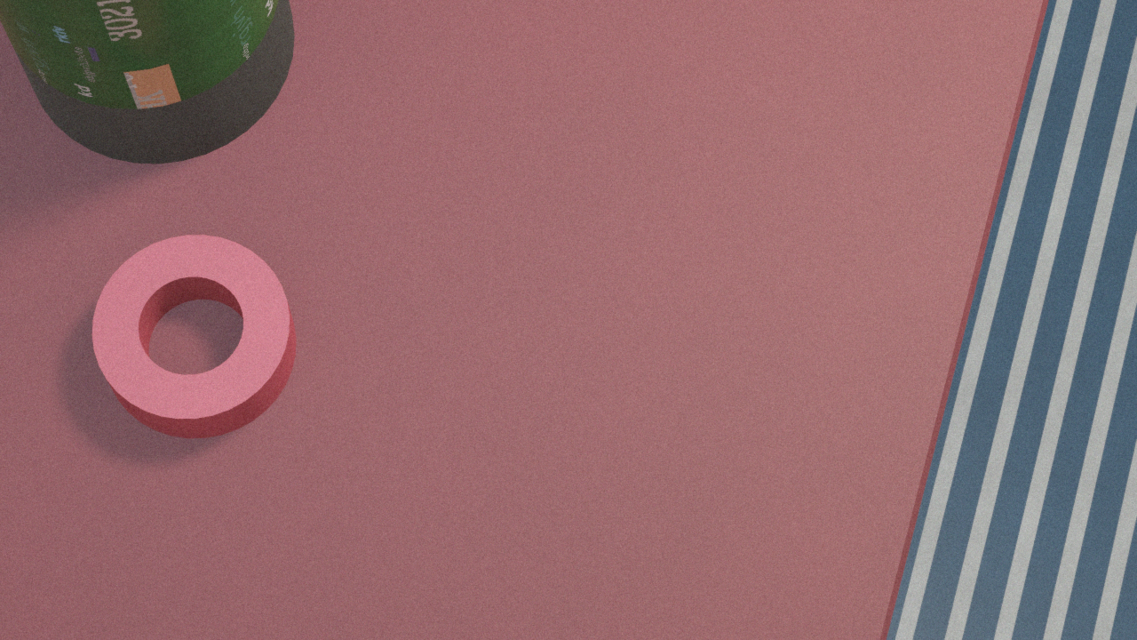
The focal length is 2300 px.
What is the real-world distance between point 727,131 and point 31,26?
22.3 cm

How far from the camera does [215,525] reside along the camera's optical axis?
69.7 centimetres

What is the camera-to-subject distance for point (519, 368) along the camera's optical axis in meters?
0.715

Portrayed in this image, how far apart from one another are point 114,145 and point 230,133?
0.037m

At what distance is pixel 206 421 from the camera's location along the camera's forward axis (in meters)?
0.693

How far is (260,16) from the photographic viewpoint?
0.701 m

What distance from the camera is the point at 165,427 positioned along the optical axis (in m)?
0.699

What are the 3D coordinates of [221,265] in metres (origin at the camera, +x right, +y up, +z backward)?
(-0.107, 0.017, -0.707)

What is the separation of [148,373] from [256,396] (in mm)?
33

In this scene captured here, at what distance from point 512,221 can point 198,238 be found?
99 millimetres

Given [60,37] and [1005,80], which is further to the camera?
[1005,80]

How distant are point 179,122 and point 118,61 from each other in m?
0.046

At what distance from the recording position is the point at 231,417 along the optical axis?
2.284ft

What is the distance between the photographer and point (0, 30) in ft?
2.483

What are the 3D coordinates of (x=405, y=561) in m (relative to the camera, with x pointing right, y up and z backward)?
(-0.049, -0.073, -0.693)

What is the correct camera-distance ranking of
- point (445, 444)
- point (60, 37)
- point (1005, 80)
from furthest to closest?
1. point (1005, 80)
2. point (445, 444)
3. point (60, 37)

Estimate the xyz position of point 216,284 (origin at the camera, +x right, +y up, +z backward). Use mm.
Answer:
(-108, 11, -707)

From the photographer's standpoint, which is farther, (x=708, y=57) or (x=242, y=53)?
(x=708, y=57)

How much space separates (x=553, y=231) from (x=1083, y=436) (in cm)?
105.4

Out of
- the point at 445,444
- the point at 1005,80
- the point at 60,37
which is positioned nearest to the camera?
the point at 60,37

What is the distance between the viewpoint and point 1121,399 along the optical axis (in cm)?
171.6

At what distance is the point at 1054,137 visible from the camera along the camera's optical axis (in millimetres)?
1793

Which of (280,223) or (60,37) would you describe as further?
(280,223)
